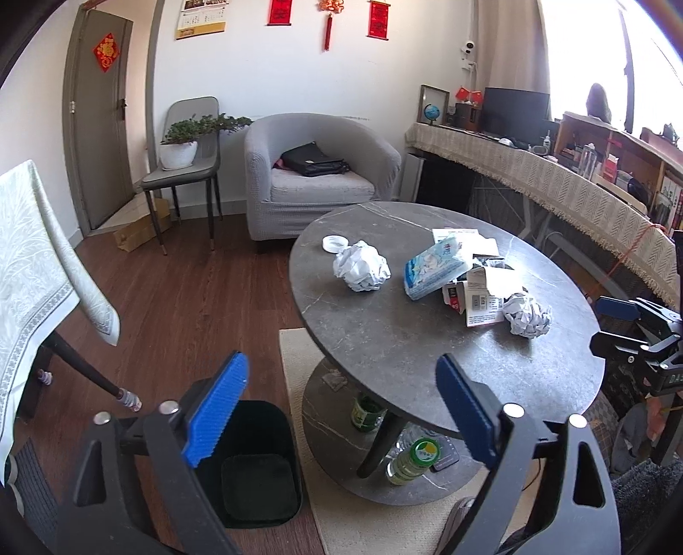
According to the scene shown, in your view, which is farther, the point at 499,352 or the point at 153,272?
the point at 153,272

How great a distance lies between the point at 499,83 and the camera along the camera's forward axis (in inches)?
44.66

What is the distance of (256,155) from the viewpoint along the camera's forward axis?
2.963ft

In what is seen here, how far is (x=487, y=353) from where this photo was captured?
0.212 m

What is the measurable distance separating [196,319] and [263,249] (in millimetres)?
547

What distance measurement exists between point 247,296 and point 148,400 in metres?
0.566

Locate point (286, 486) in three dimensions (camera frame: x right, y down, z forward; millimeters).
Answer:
(-125, 480, 473)

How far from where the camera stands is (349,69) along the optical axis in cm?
123.8

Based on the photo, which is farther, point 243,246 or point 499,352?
point 243,246

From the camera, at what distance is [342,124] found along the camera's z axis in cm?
132.4

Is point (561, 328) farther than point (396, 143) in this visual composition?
No

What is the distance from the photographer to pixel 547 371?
7.52 inches

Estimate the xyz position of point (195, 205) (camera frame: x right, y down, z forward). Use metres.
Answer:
(-0.971, -0.521, 1.524)

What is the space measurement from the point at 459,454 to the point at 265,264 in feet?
3.564

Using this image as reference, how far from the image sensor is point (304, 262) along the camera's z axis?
30.6 cm

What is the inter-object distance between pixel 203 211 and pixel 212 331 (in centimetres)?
108.5

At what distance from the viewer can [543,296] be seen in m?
0.296

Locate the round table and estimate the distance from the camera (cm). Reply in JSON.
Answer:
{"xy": [384, 342], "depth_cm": 21.8}
